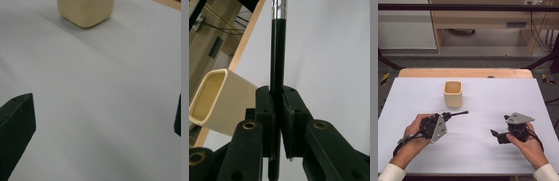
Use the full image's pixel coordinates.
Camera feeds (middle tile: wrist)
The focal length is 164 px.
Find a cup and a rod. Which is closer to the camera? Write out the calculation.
Cup: pixel (222, 102), depth ≈ 20.2 cm
Rod: pixel (277, 56), depth ≈ 9.1 cm
Compare the depths: 9.1 < 20.2
Answer: rod
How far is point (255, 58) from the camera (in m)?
0.40
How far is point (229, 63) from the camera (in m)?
2.10
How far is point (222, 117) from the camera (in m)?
0.20
